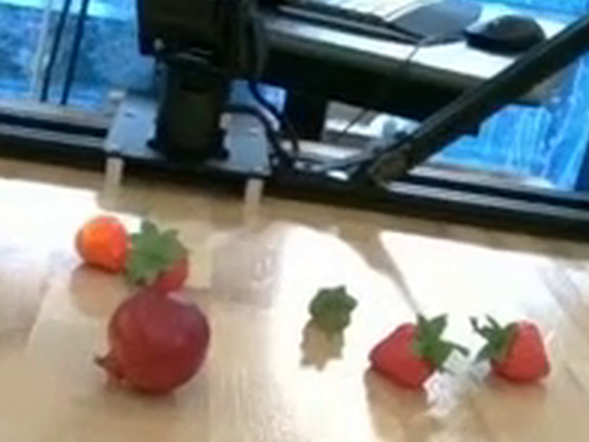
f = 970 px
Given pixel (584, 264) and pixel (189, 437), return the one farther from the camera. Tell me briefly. Pixel (584, 264), by depth.
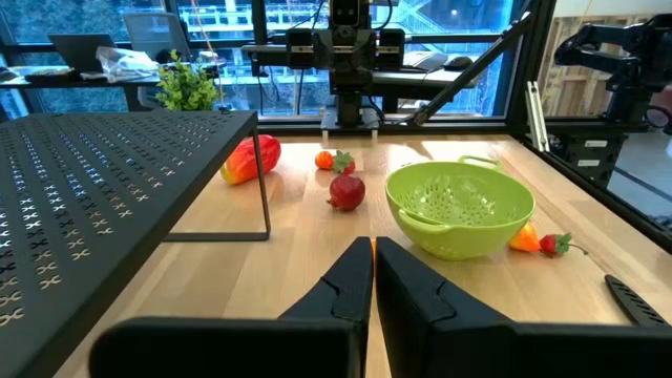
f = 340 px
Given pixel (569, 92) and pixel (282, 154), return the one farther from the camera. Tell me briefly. Pixel (569, 92), by depth.
